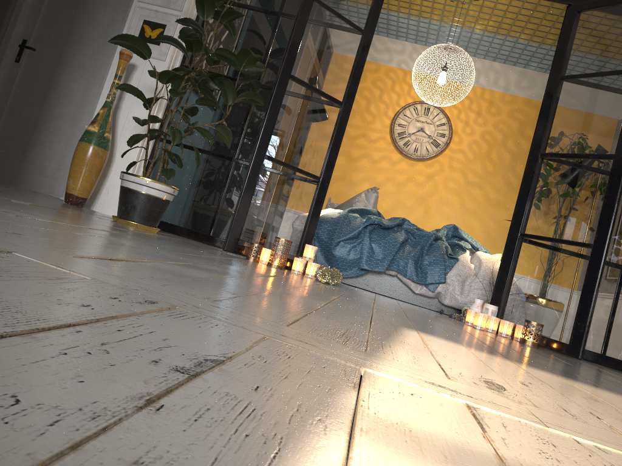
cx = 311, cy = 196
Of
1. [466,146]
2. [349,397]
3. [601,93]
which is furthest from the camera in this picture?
[466,146]

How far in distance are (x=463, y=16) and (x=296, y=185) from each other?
10.4ft

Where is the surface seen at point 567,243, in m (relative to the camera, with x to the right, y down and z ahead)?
(1.55, 0.28, 3.26)

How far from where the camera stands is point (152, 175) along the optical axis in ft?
13.0

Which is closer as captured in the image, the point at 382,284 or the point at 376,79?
the point at 382,284

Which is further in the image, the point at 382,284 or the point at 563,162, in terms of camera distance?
the point at 382,284

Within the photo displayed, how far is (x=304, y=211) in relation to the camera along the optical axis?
367 cm

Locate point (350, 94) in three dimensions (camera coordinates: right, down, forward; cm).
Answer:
(28, -72, 381)

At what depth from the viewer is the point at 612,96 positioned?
3.32 meters

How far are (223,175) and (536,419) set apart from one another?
325 centimetres

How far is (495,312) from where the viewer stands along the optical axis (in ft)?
11.1

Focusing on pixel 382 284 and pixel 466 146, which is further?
pixel 466 146

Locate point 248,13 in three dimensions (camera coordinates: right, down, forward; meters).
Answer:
(-0.47, -1.38, 4.04)

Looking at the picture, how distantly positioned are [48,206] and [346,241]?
2.16 m

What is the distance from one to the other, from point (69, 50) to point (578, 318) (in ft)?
13.9

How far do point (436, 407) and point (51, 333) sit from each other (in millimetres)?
482

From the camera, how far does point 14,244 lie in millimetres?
1036

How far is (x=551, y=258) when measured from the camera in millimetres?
3317

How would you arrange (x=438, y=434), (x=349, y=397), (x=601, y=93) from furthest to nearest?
1. (x=601, y=93)
2. (x=349, y=397)
3. (x=438, y=434)

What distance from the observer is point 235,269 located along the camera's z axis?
2.14m

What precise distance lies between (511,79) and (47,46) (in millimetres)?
4964

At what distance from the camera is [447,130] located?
6355mm

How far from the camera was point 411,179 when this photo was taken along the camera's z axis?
251 inches
